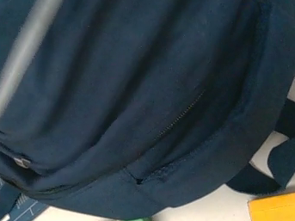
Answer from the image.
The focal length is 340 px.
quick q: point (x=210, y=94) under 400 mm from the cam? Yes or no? Yes.
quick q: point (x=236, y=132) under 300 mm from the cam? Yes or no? Yes.
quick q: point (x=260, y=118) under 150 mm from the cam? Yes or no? No.
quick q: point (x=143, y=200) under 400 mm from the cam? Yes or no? Yes.
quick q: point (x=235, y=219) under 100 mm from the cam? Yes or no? No.
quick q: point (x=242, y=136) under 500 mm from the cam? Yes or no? Yes.
